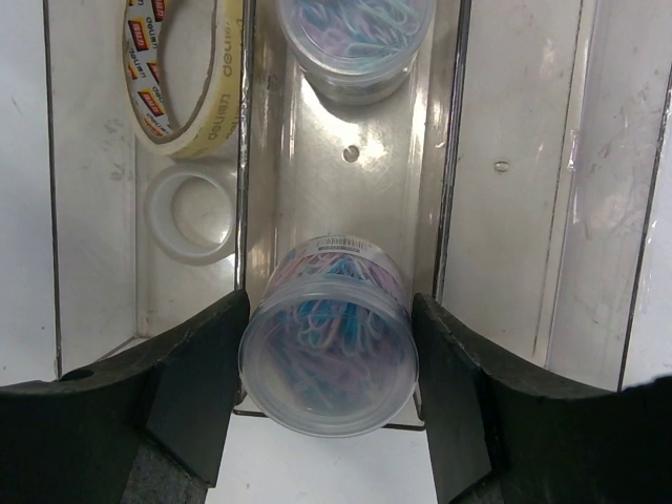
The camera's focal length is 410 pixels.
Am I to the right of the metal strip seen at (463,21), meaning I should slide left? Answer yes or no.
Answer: No
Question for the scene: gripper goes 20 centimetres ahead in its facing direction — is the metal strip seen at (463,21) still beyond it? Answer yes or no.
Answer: No
